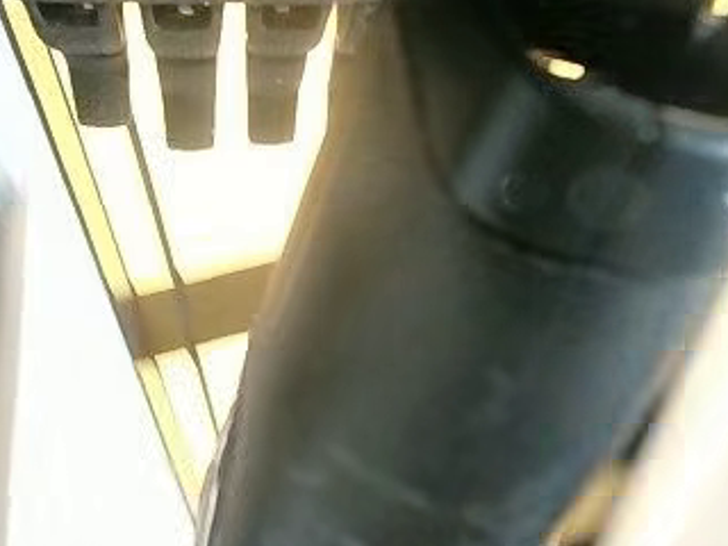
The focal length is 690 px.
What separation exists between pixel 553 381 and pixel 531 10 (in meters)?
0.030

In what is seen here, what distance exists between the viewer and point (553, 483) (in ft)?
0.228

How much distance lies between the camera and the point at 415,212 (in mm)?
55

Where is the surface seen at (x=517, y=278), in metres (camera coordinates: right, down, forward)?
(0.012, 0.000, 0.055)

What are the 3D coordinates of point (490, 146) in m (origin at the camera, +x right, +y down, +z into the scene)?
(0.009, -0.009, 0.050)

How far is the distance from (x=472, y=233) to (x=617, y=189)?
0.010 m

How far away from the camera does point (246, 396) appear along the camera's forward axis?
0.250 ft

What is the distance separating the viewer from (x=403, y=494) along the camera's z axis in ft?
0.234

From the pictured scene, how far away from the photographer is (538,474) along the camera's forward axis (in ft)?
0.225

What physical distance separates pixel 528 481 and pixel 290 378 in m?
0.024

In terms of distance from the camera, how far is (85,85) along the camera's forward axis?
12.1cm

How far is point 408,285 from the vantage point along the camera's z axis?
0.190ft

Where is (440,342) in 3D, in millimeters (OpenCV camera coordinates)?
(6, 6, 60)

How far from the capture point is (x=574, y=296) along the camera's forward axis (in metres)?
0.056

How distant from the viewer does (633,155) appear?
5.0 cm
